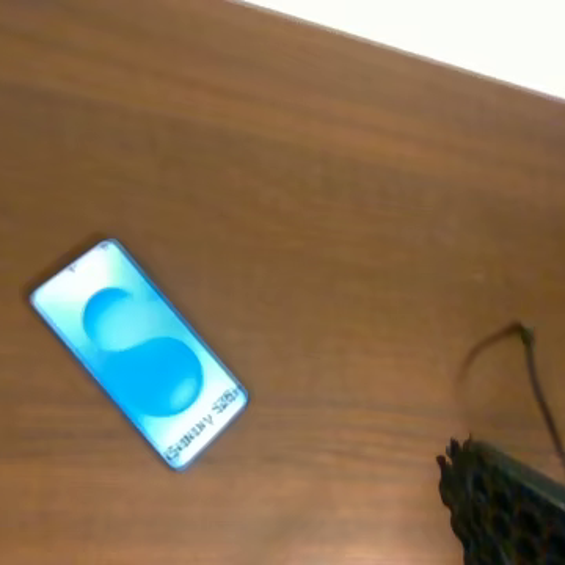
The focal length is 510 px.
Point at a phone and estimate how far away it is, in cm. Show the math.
Pixel: (162, 375)
Endpoints: (69, 267), (215, 437)
Size in the image = √((215 - 69)² + (437 - 267)²) = 224 px
Physical size ≈ 15.8 cm
Distance from the camera = focal length · physical size / size in the image = 510 · 15.8 / 224 = 36.0 cm
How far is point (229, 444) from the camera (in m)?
0.364
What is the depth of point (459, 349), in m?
0.452
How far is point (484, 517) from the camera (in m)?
0.083
